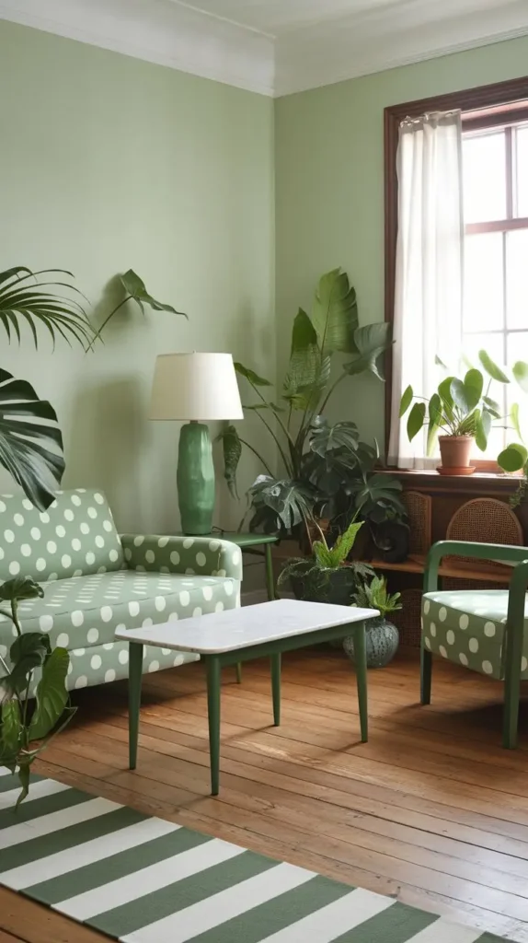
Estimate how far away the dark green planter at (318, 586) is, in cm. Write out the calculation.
Endpoints: (292, 591), (355, 585)
Actual size ≈ 29.9 cm
Size in pixels = sqrt((355 - 292)^2 + (591 - 585)^2) = 63 px
Focal length ≈ 1050 px
Distance from the camera = focal length * actual size / size in pixels = 1050 * 29.9 / 63 = 498.3 cm
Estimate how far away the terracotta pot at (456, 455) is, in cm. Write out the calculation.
Endpoints: (455, 436), (455, 476)
Actual size ≈ 18.7 cm
Size in pixels = 476 - 436 = 40 px
Distance from the camera = focal length * actual size / size in pixels = 1050 * 18.7 / 40 = 490.9 cm
